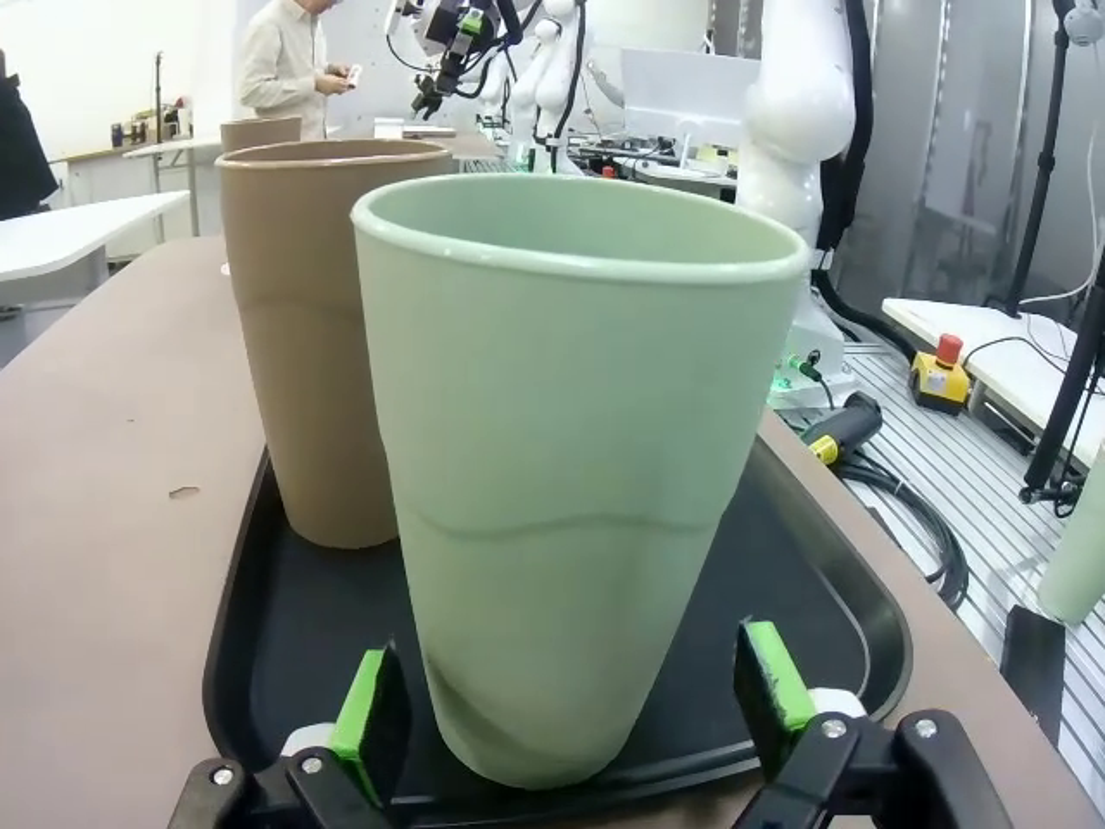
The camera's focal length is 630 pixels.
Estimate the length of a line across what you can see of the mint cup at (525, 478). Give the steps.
Real size ≈ 6.8 cm
Edge pixels: (394, 494), (748, 451)
Size in pixels = √((748 - 394)² + (494 - 451)²) = 357 px
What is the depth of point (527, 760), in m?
0.153
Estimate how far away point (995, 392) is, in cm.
74.6
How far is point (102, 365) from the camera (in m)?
0.386
